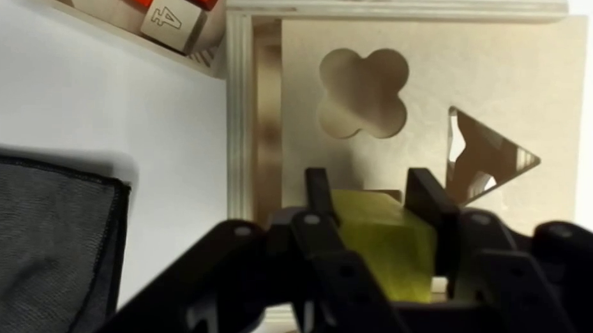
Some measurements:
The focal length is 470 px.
What's the camera-distance offset of the spot at pixel [403, 143] beyond the yellow block at pixel [394, 249], in cm? Tell me briefly.
Answer: About 7.0 centimetres further away.
What's the camera-distance offset of the spot at pixel [178, 239] beyond the spot at pixel [231, 0], in cm? Tell me briefly.
Answer: About 16.5 centimetres further away.
What's the camera-distance offset of the spot at pixel [248, 144] beyond the spot at pixel [514, 248], in cm? Tell me briefly.
Answer: About 8.5 centimetres further away.
Compute the depth of the wooden toy box at pixel [496, 57] in camera coordinates. (Unit: cm) Tell me briefly.
Answer: 20.6 centimetres or so.
Need depth of the spot at pixel [496, 182] from the camera. (Unit: cm) Tell me briefly.
Answer: 22.6 centimetres.
What's the camera's distance to the spot at pixel [506, 99], in cm? Tell me briefly.
Answer: I'd estimate 21.1 centimetres.
Judging from the image, how far is the wooden toy box at pixel [496, 57] from the yellow block at pixel [394, 249], in cm? Tell me briefly.
Answer: Approximately 11.4 centimetres.
